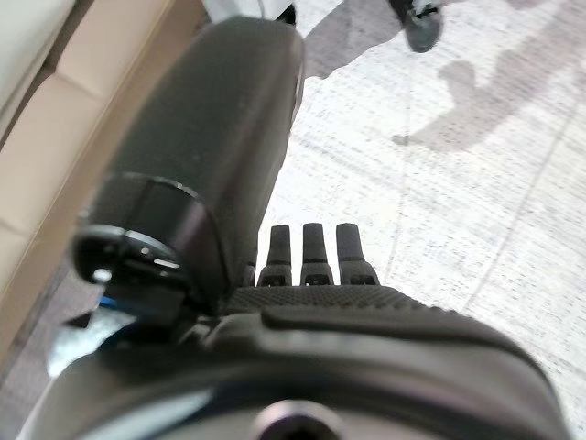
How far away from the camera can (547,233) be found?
0.622 metres

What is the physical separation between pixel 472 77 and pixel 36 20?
75.2 centimetres

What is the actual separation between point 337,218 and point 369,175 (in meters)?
0.117

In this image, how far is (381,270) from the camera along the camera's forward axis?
63.5cm

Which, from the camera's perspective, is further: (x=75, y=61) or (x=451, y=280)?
(x=451, y=280)

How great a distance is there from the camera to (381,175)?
61.2 centimetres

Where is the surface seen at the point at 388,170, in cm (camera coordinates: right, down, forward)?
(25.9, -10.6, 61.0)

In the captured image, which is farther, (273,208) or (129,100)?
(273,208)

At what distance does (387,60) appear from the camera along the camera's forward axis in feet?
1.952

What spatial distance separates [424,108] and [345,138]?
0.574 feet

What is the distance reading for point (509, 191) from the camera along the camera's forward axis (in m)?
0.605

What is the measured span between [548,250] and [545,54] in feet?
1.413

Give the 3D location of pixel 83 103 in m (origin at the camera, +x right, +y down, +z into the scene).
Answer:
(-0.284, -0.175, 0.422)

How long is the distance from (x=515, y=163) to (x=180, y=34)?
717 millimetres

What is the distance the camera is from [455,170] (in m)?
0.602

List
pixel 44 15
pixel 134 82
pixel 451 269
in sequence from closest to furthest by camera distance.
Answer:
pixel 44 15 < pixel 134 82 < pixel 451 269

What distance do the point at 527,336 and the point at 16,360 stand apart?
3.726ft

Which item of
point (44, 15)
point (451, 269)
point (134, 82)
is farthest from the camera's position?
point (451, 269)

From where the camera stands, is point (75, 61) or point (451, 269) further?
point (451, 269)

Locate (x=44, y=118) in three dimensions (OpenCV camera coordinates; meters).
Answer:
(-0.322, -0.141, 0.393)

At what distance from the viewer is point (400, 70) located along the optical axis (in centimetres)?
59.5

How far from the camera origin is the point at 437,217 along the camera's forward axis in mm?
614

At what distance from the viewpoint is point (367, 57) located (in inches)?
23.52
